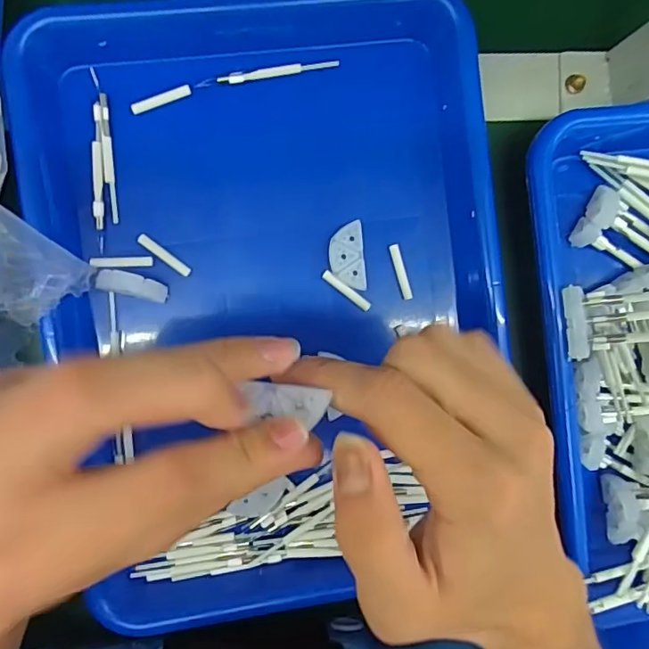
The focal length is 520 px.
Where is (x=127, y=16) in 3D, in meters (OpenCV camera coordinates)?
(-0.105, -0.164, 0.278)

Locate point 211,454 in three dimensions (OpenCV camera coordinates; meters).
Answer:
(-0.031, 0.035, 0.143)

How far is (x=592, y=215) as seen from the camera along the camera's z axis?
0.305 metres

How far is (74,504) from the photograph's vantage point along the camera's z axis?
0.427 ft

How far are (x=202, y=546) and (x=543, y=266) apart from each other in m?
0.253

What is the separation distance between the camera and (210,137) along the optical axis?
0.302 meters

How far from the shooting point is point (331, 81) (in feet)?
0.986

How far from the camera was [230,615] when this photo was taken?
0.967 feet

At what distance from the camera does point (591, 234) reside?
306 millimetres

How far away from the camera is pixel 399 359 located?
0.187 m

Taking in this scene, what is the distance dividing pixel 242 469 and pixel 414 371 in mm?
69

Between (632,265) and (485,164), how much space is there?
0.114 m

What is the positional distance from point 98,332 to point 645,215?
0.324 m

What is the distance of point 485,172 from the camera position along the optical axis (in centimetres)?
28.9

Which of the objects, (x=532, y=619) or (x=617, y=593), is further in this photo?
(x=617, y=593)

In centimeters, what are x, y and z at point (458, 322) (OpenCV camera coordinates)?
(8.0, -0.1, 31.2)

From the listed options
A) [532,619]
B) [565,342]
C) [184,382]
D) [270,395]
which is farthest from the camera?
[565,342]

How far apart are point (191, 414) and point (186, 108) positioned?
0.739 ft

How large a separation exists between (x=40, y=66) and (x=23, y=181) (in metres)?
0.061

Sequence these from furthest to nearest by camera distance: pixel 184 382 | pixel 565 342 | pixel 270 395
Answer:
pixel 565 342 > pixel 270 395 > pixel 184 382

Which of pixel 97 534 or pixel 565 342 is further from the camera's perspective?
pixel 565 342

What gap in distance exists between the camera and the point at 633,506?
303mm
